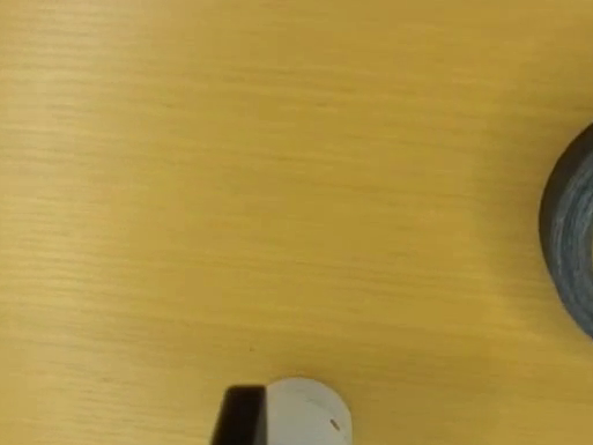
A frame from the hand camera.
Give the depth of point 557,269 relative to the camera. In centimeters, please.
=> approximately 39.2 cm
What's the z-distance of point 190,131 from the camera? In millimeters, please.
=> approximately 452 mm
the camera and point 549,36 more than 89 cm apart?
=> no
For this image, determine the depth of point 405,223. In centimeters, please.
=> approximately 44.5 cm
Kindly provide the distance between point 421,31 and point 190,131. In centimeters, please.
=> approximately 12.9 cm
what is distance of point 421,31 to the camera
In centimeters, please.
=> approximately 42.1 cm
